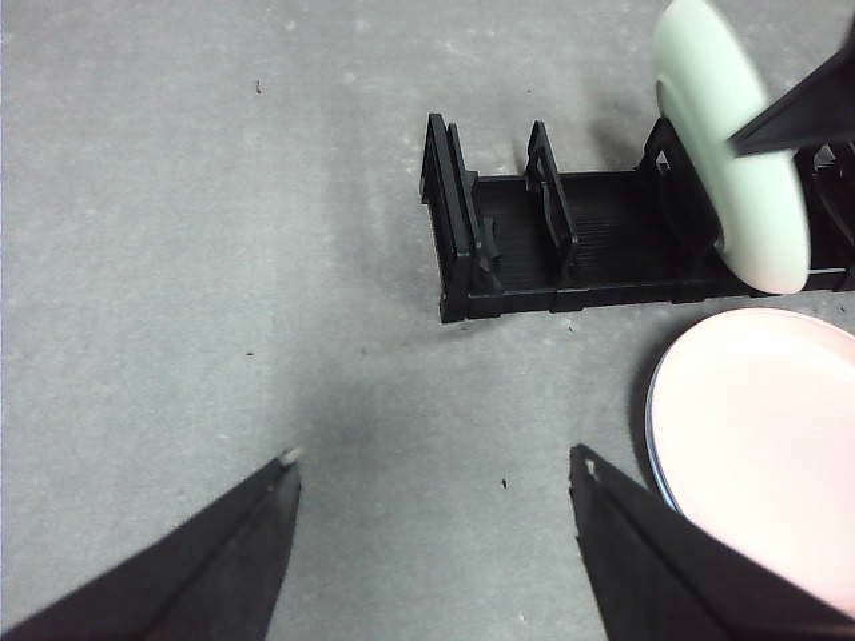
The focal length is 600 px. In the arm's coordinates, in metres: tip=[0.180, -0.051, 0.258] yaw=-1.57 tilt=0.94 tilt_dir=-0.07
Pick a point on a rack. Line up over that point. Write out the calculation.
Rack: at (560, 253)
Spot straight below the gripper: (399, 623)
Offset right in the picture: about 0.095 m
Offset up in the picture: about 0.207 m
Picture right, in the arm's axes = (cos(yaw), sin(yaw)) = (cos(-1.57), sin(-1.57)) = (0.001, -1.000)
Picture up, in the arm's axes = (-sin(yaw), cos(yaw)) = (1.000, 0.001)
Move = offset right * picture right + offset up * picture up = 0.095 * (0.001, -1.000) + 0.207 * (1.000, 0.001) = (0.207, -0.095) m
New position = tip + move = (0.180, -0.051) + (0.207, -0.095) = (0.387, -0.146) m
Distance to move = sqrt(0.207^2 + (-0.095)^2) = 0.228 m
Lined up already (within 0.02 m)? 0.228 >= 0.02, so no
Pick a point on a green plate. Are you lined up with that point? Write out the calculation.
Green plate: at (728, 159)
Spot straight below the gripper: (399, 623)
Offset right in the picture: about 0.162 m
Offset up in the picture: about 0.204 m
Picture right, in the arm's axes = (cos(yaw), sin(yaw)) = (cos(-1.57), sin(-1.57)) = (0.001, -1.000)
Picture up, in the arm's axes = (-sin(yaw), cos(yaw)) = (1.000, 0.001)
Move = offset right * picture right + offset up * picture up = 0.162 * (0.001, -1.000) + 0.204 * (1.000, 0.001) = (0.204, -0.162) m
New position = tip + move = (0.180, -0.051) + (0.204, -0.162) = (0.384, -0.213) m
Distance to move = sqrt(0.204^2 + (-0.162)^2) = 0.260 m
Lined up (within 0.02 m)? 0.260 >= 0.02, so no
